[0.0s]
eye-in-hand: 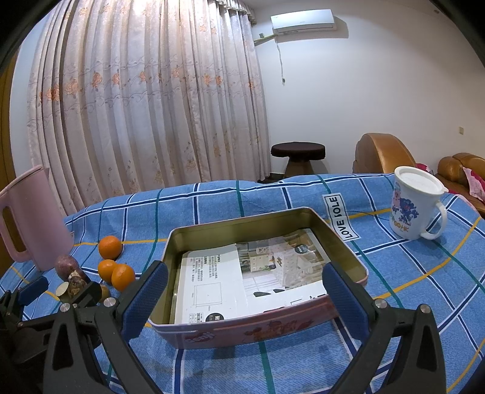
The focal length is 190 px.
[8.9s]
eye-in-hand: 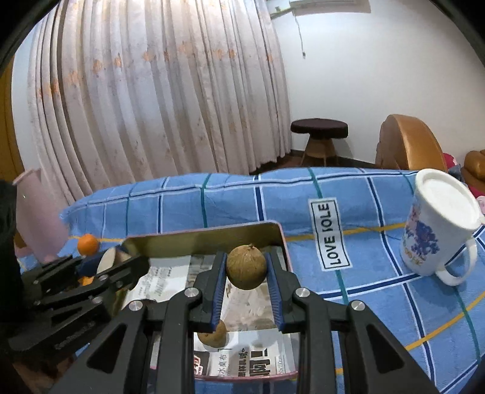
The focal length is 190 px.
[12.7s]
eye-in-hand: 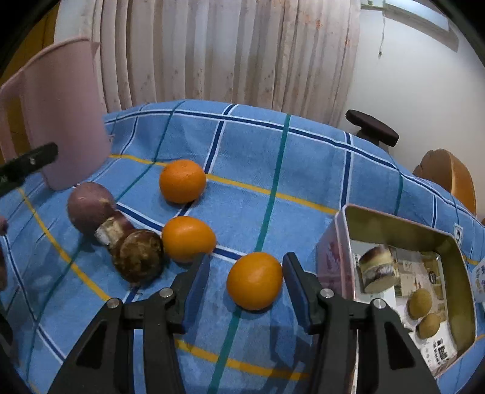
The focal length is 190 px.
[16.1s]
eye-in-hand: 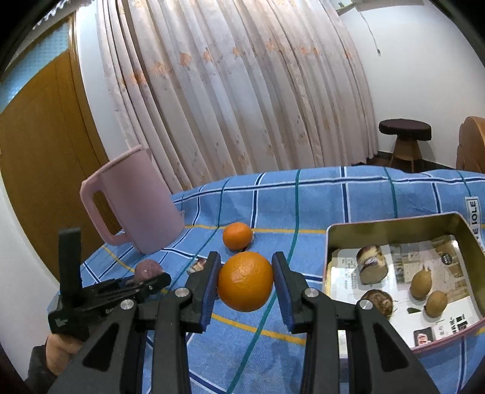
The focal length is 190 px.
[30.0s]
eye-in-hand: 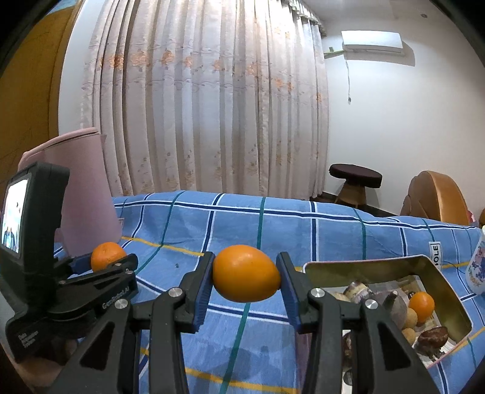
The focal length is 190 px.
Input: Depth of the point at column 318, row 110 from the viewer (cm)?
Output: 183.6
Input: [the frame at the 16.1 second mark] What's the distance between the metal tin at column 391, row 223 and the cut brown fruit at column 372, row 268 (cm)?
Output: 6.3
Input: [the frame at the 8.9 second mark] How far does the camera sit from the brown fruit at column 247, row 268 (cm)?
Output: 10.4
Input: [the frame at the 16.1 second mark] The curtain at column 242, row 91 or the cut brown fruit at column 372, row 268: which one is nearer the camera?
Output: cut brown fruit
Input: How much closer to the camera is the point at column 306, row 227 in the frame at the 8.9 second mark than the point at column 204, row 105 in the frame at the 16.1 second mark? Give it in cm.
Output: 67.0
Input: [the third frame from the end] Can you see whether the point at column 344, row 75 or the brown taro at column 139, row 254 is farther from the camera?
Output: point at column 344, row 75
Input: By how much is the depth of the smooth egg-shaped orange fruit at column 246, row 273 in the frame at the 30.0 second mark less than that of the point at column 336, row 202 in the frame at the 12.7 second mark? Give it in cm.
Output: 8.9
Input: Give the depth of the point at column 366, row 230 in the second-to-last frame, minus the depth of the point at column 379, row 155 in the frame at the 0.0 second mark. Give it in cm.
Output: -73.1
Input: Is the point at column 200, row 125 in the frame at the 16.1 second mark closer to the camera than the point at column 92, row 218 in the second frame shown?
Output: nope
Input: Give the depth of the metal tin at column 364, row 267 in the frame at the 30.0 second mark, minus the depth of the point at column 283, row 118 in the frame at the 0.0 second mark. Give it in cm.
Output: -203.5
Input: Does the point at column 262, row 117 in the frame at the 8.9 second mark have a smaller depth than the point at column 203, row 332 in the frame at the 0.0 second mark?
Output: nope
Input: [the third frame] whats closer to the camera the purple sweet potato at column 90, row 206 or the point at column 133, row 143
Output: purple sweet potato at column 90, row 206
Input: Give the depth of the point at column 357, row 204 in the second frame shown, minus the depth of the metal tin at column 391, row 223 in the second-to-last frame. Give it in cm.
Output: 3.8
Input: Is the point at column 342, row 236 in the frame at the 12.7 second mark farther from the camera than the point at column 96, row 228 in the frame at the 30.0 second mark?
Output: nope
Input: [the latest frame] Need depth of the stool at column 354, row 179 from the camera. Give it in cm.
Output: 158.6
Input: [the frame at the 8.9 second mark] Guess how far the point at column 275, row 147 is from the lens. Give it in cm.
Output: 209.0
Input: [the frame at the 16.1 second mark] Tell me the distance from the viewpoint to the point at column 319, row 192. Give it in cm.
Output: 26.9
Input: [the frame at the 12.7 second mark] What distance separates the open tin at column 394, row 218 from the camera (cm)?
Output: 12.7
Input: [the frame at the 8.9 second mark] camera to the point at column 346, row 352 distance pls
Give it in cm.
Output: 4.9
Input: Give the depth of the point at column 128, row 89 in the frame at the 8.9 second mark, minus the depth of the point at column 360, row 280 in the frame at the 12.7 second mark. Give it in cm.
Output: 65.6
